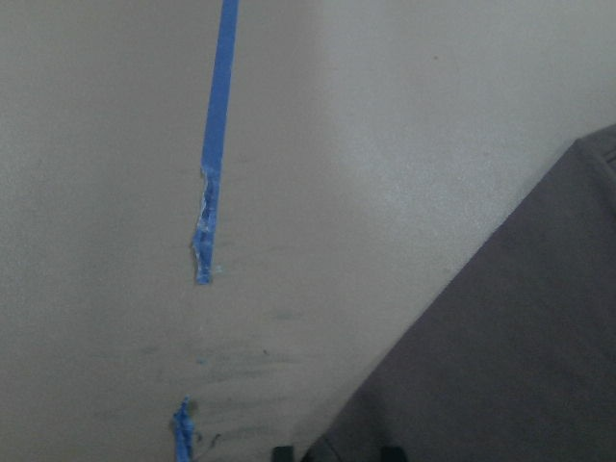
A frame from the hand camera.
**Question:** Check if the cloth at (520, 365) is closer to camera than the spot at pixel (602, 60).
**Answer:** yep

